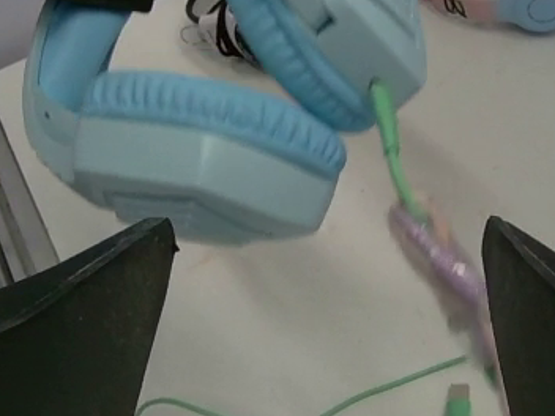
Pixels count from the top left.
Determine if the headphones at x=242, y=164 is positioned left of the end effector. (Y/N) Y
How deep is the headphones at x=242, y=164 relative to the fingertips, in the gripper's pointing direction (centimeters)? approx. 5.1cm
